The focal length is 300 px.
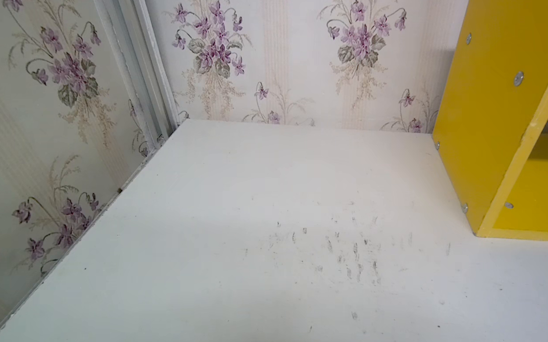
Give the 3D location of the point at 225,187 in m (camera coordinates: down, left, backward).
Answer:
(0.020, 0.056, -0.376)

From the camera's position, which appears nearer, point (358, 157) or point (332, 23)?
point (358, 157)

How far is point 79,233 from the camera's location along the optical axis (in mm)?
411

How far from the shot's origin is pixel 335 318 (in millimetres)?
226

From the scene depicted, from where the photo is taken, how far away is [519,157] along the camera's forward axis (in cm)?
22.0

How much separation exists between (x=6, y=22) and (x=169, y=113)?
0.220 metres

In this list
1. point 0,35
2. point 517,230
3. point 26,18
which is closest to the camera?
point 517,230

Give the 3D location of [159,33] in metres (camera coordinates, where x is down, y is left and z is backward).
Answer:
(-0.198, 0.172, -0.511)

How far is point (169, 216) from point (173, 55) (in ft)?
0.938

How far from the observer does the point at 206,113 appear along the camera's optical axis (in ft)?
1.786

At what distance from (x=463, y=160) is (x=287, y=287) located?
241 mm

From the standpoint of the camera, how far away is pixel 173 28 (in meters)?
0.504

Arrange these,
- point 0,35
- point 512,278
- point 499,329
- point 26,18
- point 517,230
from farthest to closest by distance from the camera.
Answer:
1. point 26,18
2. point 0,35
3. point 517,230
4. point 512,278
5. point 499,329

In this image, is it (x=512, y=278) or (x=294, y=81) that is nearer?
(x=512, y=278)

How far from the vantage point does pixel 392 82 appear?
45.4 centimetres

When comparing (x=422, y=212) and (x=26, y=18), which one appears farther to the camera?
(x=26, y=18)

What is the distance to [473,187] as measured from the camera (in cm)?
28.6

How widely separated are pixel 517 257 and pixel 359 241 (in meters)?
0.152

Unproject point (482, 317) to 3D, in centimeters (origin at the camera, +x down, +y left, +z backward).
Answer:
(11.1, -17.0, -21.0)

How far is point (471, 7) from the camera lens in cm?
32.7

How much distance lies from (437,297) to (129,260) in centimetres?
28.5

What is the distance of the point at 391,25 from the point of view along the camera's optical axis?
0.429 metres

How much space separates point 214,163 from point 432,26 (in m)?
0.360
